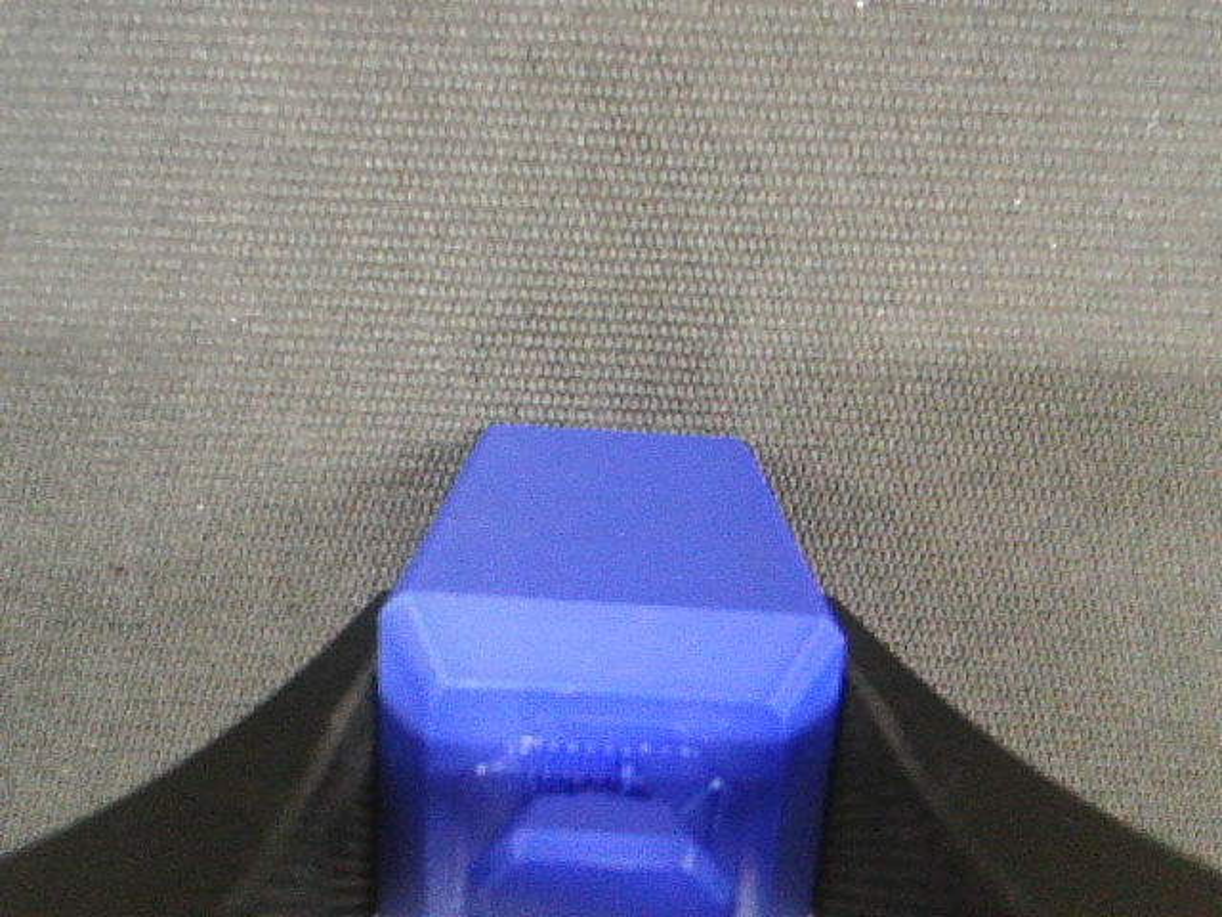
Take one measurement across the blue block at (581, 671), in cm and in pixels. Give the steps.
Actual size ≈ 4.3 cm
Edges: (379, 671), (842, 671)
Size in the image = 842 − 379 = 463 px
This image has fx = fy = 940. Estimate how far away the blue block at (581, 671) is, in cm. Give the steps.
Depth = focal length × actual size ÷ size in the image = 940 × 4.3 ÷ 463 = 8.7 cm
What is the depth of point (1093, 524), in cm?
17.1
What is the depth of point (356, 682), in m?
0.089
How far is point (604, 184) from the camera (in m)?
0.157
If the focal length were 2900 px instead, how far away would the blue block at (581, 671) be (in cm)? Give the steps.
Depth = focal length × actual size ÷ size in the image = 2900 × 4.3 ÷ 463 = 26.9 cm
